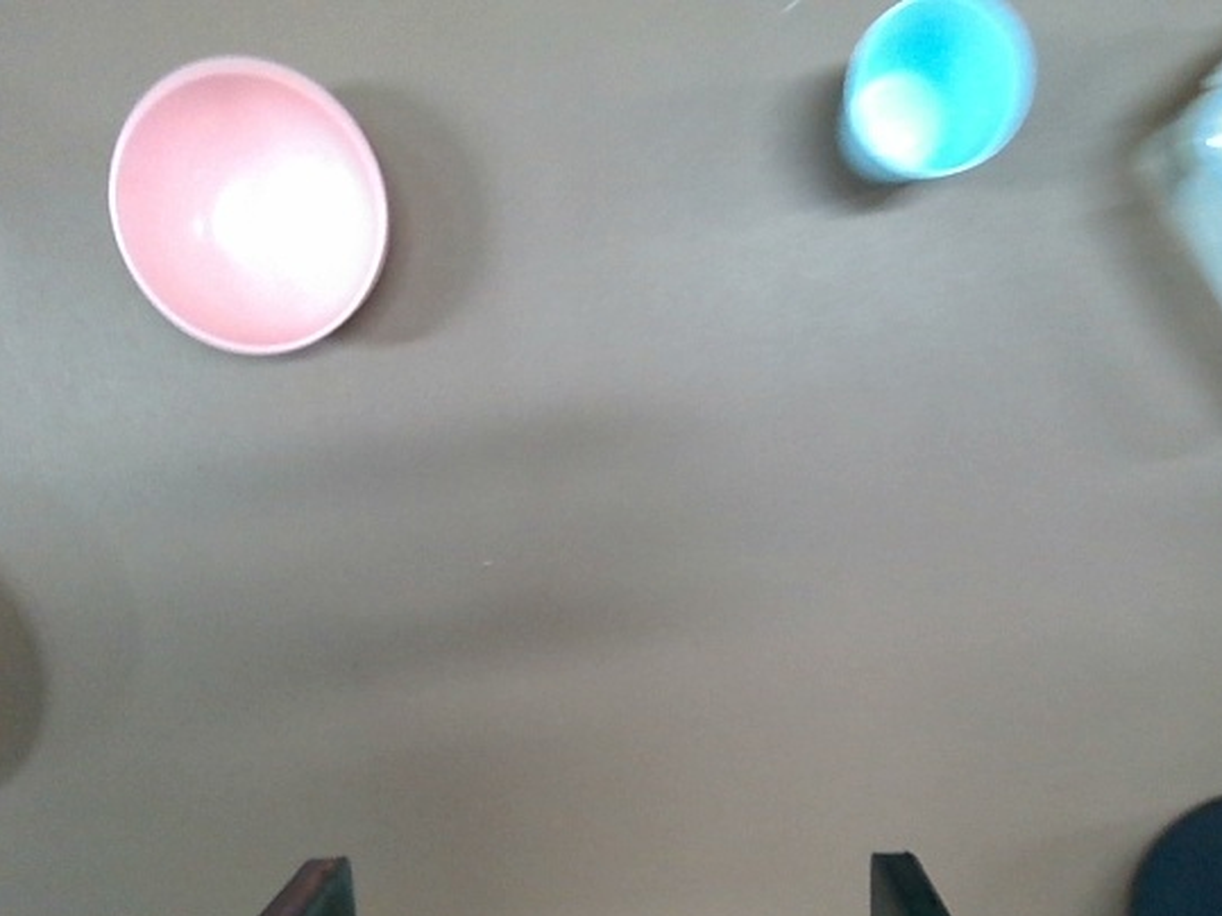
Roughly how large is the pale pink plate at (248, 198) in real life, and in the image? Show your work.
True span ~ 14.4 cm
Edges: (248, 57), (248, 352)
Apparent span = 352 - 57 = 295 px
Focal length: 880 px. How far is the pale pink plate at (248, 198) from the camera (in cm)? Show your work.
Distance from the camera = focal length * true span / apparent span = 880 * 14.4 / 295 = 43.0 cm
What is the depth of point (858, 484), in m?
0.51
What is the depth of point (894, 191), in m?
0.47
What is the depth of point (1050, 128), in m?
0.46
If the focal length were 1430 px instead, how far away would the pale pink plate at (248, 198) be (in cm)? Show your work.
Distance from the camera = focal length * true span / apparent span = 1430 * 14.4 / 295 = 69.8 cm
